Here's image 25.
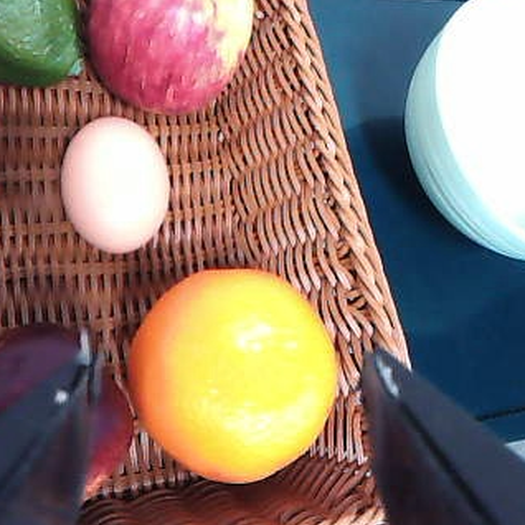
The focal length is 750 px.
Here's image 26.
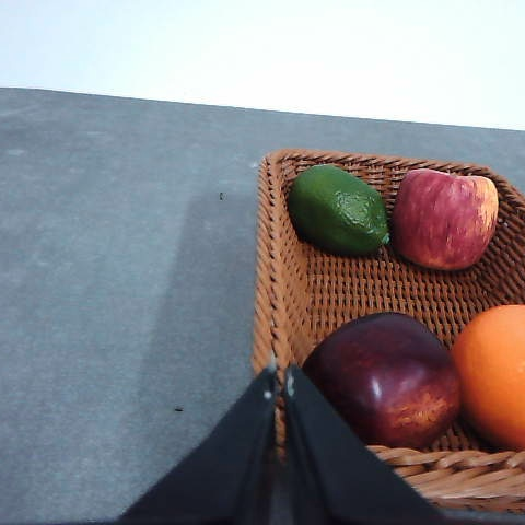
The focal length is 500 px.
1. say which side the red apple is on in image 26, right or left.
right
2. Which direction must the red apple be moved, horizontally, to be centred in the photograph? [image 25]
right
